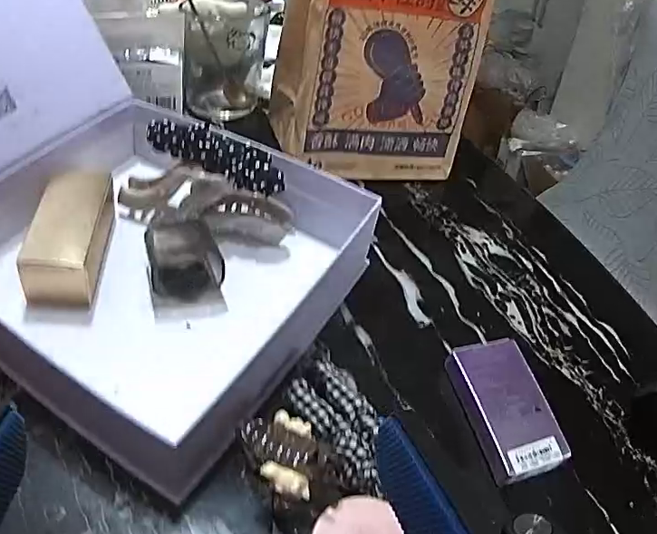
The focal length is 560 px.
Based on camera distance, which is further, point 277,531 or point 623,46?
point 623,46

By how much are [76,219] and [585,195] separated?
2.819ft

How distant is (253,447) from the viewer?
0.253 metres

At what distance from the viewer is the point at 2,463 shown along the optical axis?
8.8cm

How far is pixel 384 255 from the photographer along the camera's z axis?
42.2 cm

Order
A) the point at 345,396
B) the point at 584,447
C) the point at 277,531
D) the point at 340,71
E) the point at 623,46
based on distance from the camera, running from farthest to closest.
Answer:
1. the point at 623,46
2. the point at 340,71
3. the point at 584,447
4. the point at 345,396
5. the point at 277,531

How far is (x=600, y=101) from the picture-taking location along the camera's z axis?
1615 mm

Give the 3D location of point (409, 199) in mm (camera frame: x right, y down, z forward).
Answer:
(72, -58, 482)

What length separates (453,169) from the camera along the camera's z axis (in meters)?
0.536

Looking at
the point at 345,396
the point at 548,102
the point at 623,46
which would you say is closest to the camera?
the point at 345,396

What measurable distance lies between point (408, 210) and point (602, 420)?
23.1cm

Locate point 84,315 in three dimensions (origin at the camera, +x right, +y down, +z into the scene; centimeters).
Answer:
(-15.0, 3.1, 31.9)

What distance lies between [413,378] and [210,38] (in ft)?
1.273

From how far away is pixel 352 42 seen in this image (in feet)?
1.301

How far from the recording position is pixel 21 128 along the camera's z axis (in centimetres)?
33.5

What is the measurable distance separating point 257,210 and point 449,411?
0.189 meters

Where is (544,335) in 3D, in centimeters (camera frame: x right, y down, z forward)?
(16.2, 4.9, 38.9)

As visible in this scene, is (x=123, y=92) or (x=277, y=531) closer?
(x=277, y=531)

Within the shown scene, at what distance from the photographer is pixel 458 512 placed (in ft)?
0.278

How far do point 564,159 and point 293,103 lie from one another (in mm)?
1473

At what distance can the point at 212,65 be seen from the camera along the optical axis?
1.722 feet

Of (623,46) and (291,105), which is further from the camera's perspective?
(623,46)

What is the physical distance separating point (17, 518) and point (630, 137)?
0.991 m
